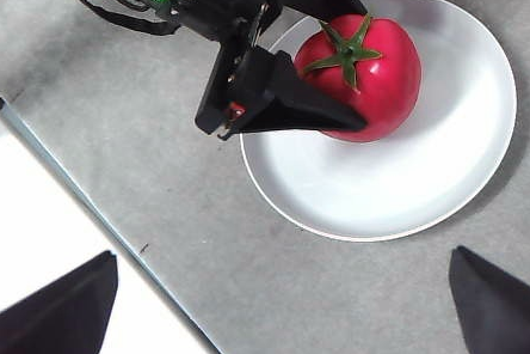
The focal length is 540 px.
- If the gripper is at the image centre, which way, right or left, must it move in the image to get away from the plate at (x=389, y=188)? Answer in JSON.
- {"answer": "left"}
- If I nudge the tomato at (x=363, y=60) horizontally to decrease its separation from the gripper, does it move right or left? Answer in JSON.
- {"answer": "left"}
